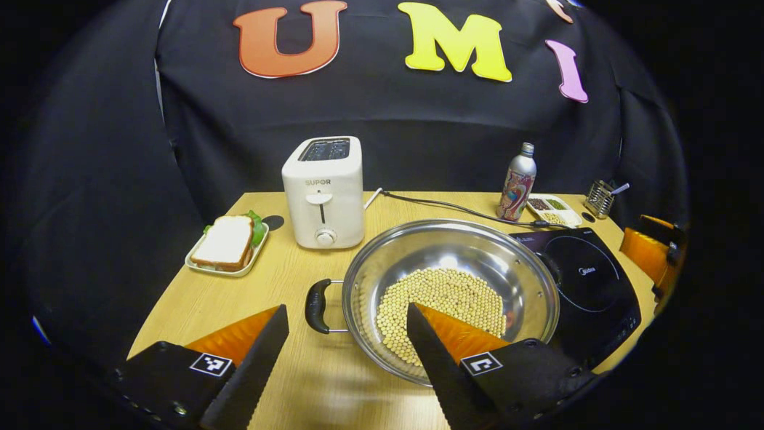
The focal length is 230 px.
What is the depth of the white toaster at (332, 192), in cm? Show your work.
Physical size ≈ 10.8 cm
Endpoints: (286, 194), (363, 191)
Size in pixels = √((363 − 286)² + (194 − 191)²) = 77 px
Distance from the camera = focal length × physical size ÷ size in pixels = 230 × 10.8 ÷ 77 = 32.3 cm
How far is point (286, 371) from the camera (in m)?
0.19
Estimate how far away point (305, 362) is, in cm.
20.6
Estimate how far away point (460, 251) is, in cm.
31.0
